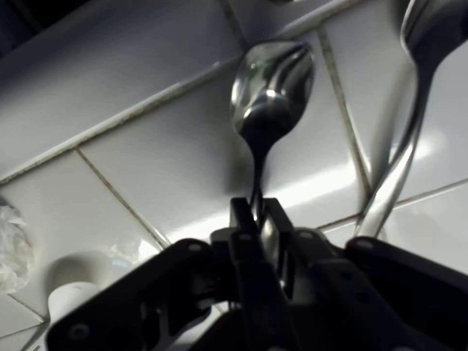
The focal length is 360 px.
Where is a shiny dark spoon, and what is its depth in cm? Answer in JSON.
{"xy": [272, 92], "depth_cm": 13.7}
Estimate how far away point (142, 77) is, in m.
0.14
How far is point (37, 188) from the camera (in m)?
0.18
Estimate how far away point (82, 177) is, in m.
0.17
